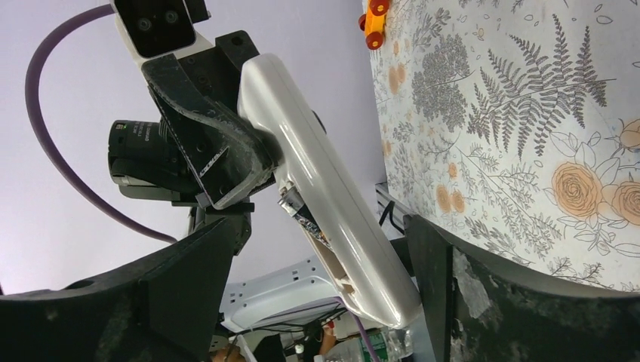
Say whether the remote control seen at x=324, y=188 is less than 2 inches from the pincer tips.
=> yes
